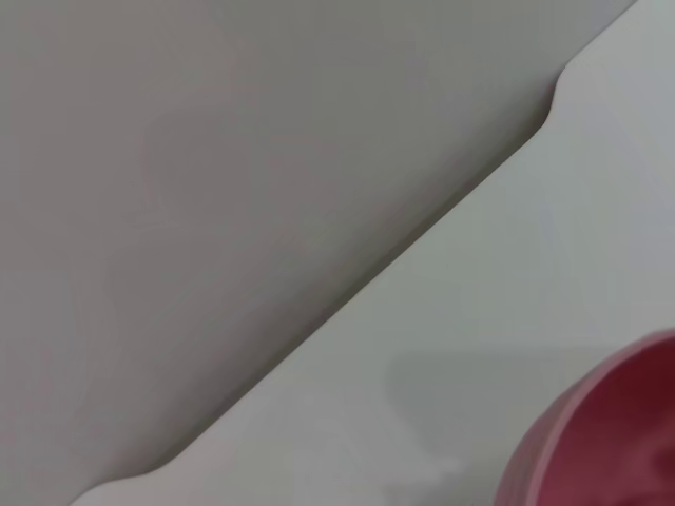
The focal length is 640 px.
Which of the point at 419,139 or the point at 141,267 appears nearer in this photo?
the point at 141,267

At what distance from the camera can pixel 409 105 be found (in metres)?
0.36

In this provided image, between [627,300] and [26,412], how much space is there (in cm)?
30.6

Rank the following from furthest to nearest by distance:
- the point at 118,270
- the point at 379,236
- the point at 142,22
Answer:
the point at 379,236 > the point at 118,270 > the point at 142,22

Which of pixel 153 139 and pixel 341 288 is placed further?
pixel 341 288

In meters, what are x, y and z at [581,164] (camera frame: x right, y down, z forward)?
(0.151, -0.055, 0.389)

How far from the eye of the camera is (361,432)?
342 mm

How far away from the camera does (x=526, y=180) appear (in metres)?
0.40

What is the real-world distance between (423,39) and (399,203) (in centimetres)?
10.6

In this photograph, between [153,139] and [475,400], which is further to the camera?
[475,400]

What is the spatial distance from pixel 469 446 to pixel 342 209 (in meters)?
0.15

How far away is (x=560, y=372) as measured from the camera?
12.79 inches

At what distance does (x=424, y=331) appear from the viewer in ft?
1.19

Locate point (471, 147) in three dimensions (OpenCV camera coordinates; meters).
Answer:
(0.093, -0.072, 0.424)

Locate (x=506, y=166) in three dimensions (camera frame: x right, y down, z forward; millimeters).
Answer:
(111, -57, 408)

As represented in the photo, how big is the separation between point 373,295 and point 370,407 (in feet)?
0.23

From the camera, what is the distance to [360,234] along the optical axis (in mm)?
402

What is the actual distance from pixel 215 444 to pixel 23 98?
0.22 m

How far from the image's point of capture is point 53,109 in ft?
0.79

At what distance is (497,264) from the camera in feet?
1.22

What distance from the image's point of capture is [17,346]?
0.958 ft

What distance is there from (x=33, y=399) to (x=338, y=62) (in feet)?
0.72

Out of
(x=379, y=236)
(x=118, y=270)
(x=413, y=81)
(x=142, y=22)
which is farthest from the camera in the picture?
(x=379, y=236)
